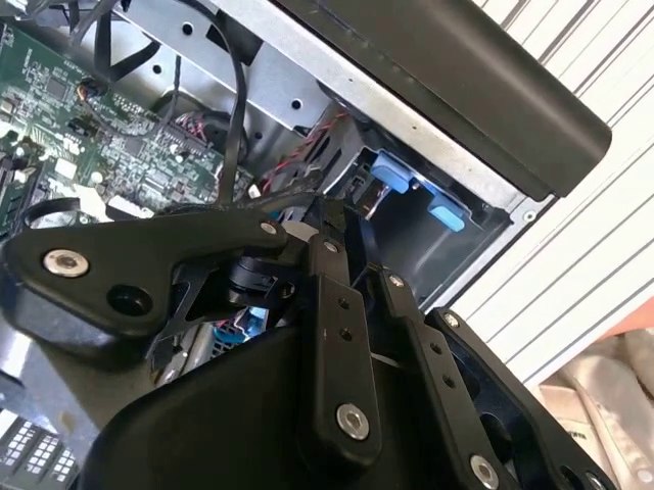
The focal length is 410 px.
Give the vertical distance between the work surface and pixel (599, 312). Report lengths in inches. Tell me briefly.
Its height is 0.0 inches.
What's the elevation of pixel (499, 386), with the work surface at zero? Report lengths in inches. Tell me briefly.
Its height is 9.6 inches.
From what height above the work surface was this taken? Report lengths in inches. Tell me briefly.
It's 12.2 inches up.
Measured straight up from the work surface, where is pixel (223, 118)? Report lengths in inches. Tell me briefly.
It's 0.8 inches up.
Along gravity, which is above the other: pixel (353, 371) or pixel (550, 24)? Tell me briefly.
Pixel (353, 371) is higher.
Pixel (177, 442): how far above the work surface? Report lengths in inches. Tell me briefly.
Its height is 10.7 inches.
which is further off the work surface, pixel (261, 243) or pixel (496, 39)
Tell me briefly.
It's pixel (261, 243).
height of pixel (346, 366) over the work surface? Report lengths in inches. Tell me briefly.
It's 10.1 inches up.
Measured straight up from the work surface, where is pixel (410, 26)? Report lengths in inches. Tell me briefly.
Its height is 6.6 inches.
